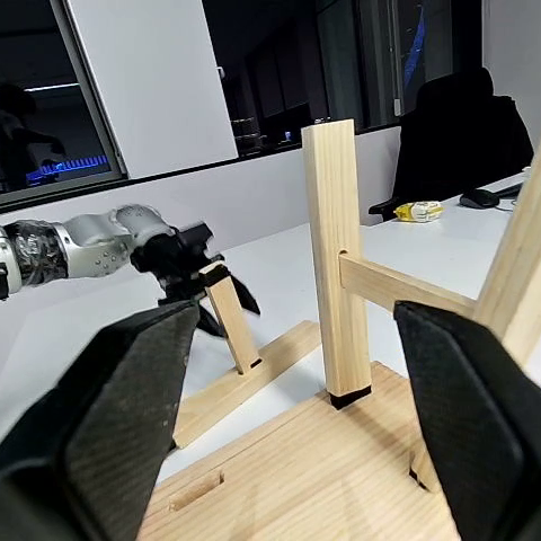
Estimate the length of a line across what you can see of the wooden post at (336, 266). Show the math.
Real size ≈ 21.5 cm
Edges: (327, 124), (346, 405)
Size in pixels = √((346 - 327)² + (405 - 124)²) = 282 px
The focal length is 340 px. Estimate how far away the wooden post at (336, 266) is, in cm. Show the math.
Depth = focal length × real size / size in pixels = 340 × 21.5 / 282 = 25.9 cm
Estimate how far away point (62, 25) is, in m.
1.20
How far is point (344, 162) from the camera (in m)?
0.25
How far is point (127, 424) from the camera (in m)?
0.07
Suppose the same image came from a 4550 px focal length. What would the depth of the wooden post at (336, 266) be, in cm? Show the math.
Depth = focal length × real size / size in pixels = 4550 × 21.5 / 282 = 346.9 cm
